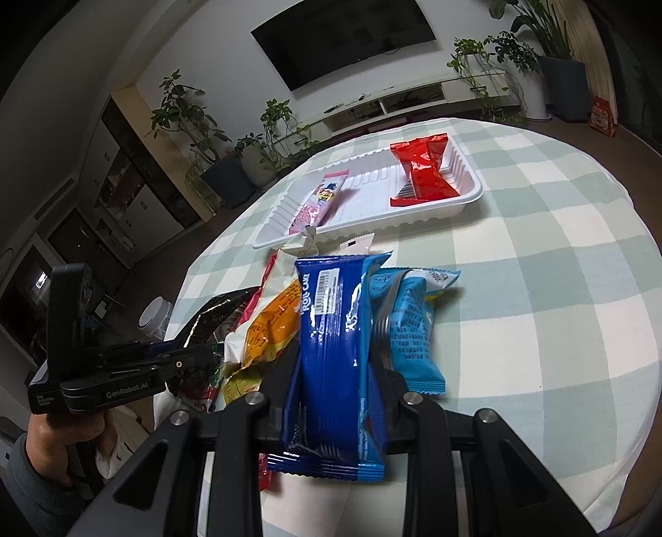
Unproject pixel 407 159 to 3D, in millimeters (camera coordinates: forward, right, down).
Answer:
(240, 81, -137)

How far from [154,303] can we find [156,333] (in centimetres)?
16.8

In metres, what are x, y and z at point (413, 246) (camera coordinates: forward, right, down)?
(0.216, 0.073, -0.036)

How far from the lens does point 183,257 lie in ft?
7.672

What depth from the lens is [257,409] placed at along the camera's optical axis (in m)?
0.072

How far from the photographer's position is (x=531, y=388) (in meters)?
0.099

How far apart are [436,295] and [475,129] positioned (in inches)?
14.62

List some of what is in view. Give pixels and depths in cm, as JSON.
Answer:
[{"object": "dark blue biscuit pack", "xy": [331, 314], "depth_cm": 10.7}]

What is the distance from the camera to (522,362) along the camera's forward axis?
11.1 cm

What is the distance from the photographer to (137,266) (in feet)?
12.503

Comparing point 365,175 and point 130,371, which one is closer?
point 130,371

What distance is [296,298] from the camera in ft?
0.641

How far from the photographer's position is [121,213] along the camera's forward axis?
2.912 metres

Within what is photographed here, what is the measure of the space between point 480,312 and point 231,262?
355 millimetres

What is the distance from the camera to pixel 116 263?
361.6cm

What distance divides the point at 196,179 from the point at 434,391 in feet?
10.049

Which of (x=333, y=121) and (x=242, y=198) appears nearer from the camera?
(x=333, y=121)

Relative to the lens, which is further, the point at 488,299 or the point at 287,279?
the point at 287,279
